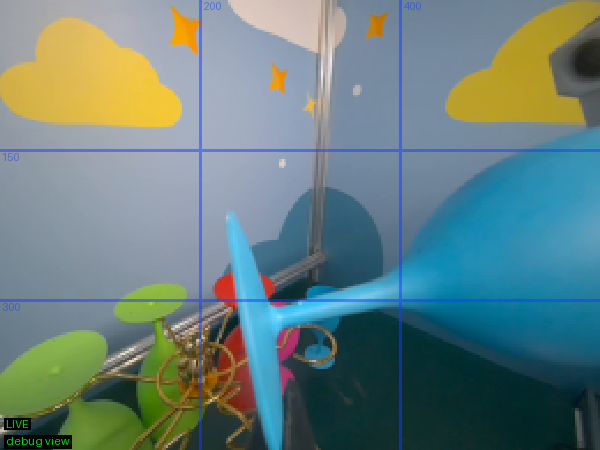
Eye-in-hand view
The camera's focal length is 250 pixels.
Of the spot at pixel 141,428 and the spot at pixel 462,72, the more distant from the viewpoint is the spot at pixel 462,72.
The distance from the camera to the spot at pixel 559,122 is 545 millimetres.
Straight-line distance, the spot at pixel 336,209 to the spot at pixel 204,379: 729 millimetres.
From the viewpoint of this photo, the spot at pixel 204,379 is 197 millimetres away.
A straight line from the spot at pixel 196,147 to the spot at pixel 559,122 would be 704 millimetres long.
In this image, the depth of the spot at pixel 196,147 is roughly 536 millimetres.
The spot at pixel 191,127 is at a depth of 519 millimetres.
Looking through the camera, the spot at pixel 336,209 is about 878 millimetres away.
